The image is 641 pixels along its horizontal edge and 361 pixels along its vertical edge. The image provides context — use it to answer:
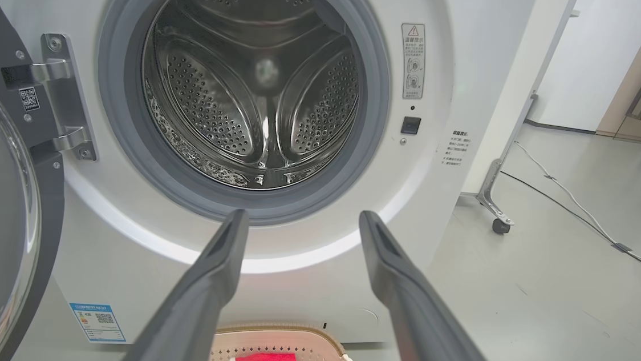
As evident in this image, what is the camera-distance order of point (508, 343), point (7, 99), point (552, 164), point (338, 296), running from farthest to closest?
1. point (552, 164)
2. point (508, 343)
3. point (338, 296)
4. point (7, 99)

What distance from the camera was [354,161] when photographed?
34.3 cm

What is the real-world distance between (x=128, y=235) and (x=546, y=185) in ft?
6.06

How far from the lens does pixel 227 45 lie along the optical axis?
59.0 cm

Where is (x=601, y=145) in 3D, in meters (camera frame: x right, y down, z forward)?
(2.470, -0.305, 2.455)

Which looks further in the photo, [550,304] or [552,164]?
[552,164]

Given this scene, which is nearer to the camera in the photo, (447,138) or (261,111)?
(447,138)

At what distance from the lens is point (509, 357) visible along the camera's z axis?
1.984 ft

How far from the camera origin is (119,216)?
345 mm

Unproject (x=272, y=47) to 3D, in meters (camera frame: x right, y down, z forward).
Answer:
(-0.101, -0.278, 0.593)

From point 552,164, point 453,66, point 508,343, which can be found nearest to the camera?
point 453,66

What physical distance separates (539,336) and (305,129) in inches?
29.84

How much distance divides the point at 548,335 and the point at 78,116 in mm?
1011

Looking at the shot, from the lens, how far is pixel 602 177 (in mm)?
1731

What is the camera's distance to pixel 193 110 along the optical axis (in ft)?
2.15

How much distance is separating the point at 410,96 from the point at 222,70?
46.0 cm

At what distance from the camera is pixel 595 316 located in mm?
737

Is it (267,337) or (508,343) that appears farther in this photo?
(508,343)

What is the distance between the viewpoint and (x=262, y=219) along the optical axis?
373mm

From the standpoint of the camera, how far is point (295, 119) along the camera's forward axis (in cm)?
68.2

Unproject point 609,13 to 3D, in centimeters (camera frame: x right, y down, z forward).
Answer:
(240.3, -138.7, 229.9)

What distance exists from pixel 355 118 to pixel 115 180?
0.31m

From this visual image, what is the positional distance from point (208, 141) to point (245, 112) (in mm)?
123
